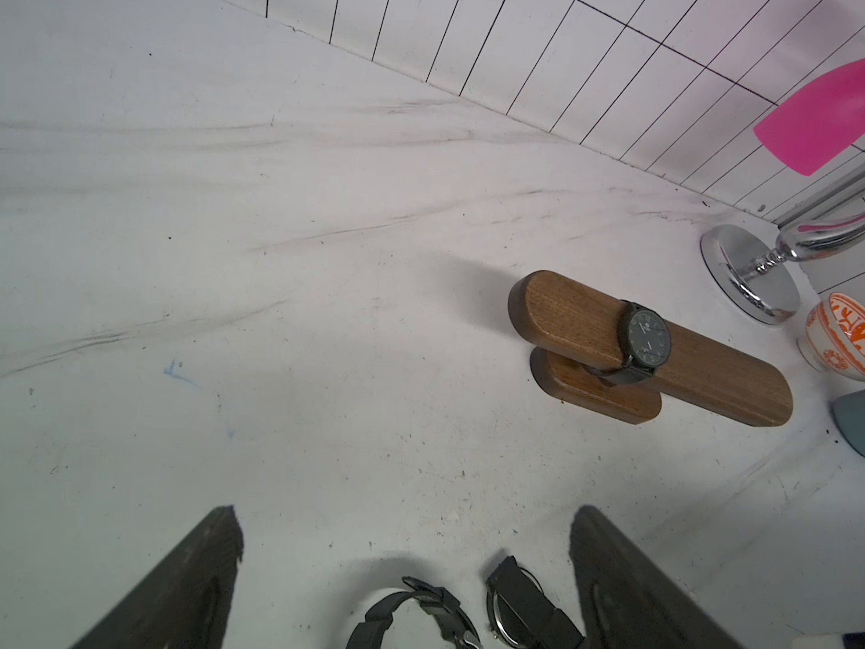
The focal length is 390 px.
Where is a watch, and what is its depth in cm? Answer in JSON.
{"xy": [641, 328], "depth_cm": 27.4}
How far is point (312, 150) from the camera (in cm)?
36.5
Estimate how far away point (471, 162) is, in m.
0.447
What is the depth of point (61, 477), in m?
0.198
